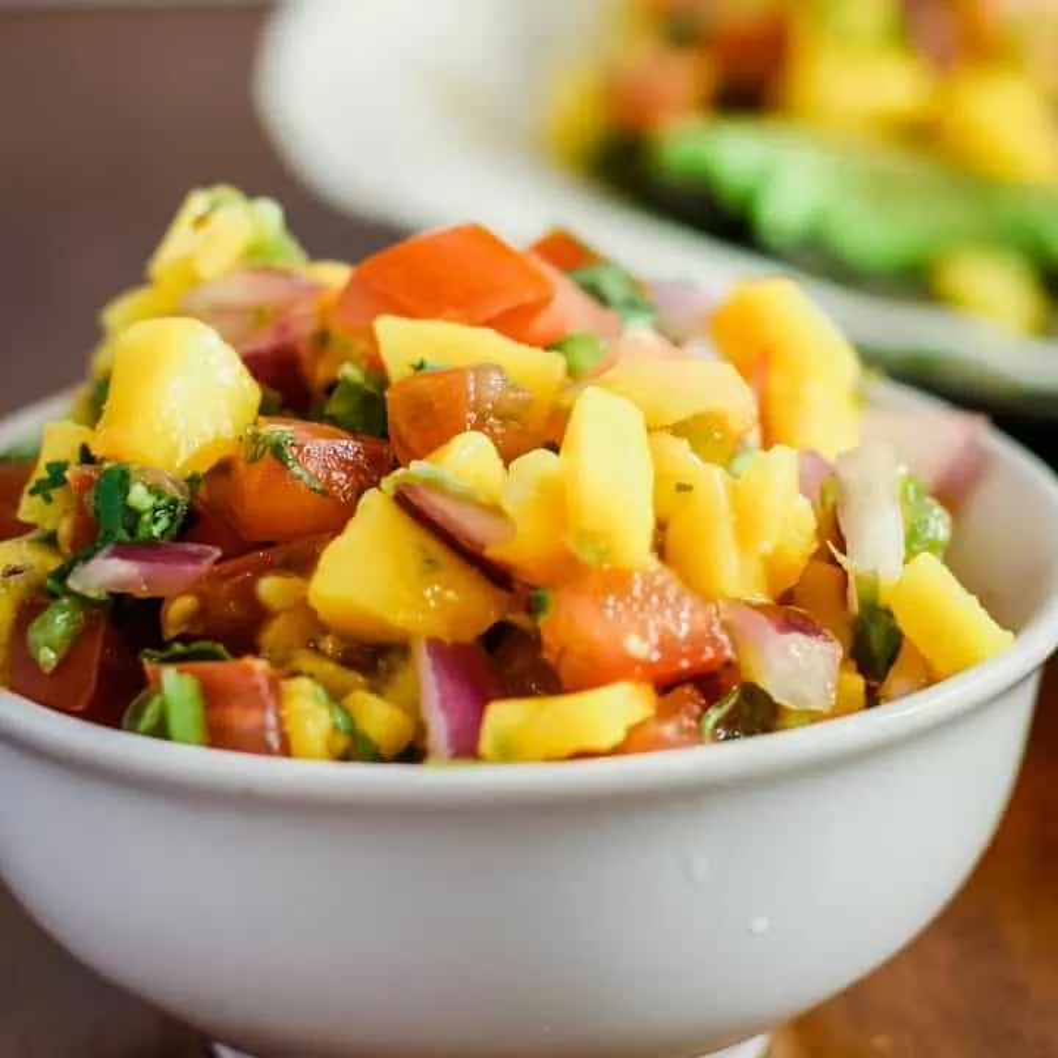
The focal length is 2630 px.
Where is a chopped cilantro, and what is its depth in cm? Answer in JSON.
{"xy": [617, 291], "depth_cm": 28.5}
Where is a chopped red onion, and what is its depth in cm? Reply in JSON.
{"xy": [872, 510], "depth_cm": 25.2}
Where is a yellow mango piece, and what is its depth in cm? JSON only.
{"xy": [398, 582], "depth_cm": 23.5}
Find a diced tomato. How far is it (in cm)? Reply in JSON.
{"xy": [443, 279], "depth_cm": 27.0}
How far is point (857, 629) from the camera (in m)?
0.246
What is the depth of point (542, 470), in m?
0.235
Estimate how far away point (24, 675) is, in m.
0.241
